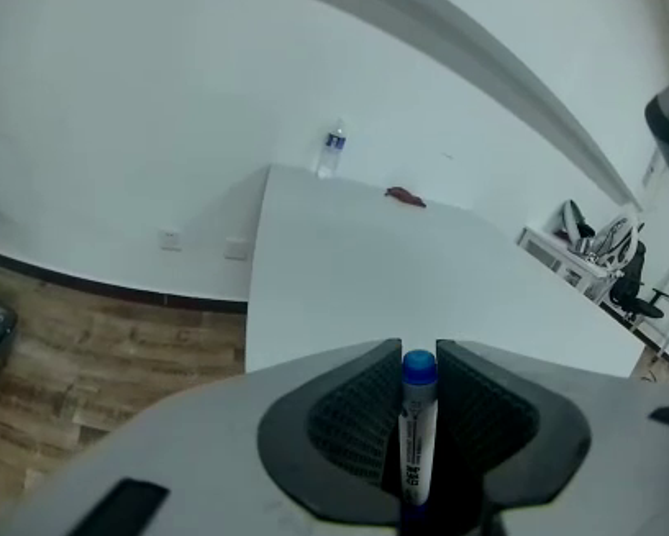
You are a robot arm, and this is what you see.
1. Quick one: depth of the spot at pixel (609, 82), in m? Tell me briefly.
0.538 meters.
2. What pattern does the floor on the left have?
Brown wood-plank grain
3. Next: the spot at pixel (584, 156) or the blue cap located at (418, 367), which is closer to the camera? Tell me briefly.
The blue cap located at (418, 367) is nearer.
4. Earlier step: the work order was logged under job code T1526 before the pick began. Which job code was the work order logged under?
T1526
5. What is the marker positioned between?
The marker is between the two dark jaws of the gripper.
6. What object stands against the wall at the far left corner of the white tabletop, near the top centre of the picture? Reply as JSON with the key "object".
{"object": "plastic bottle"}
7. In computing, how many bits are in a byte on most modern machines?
Eight bits
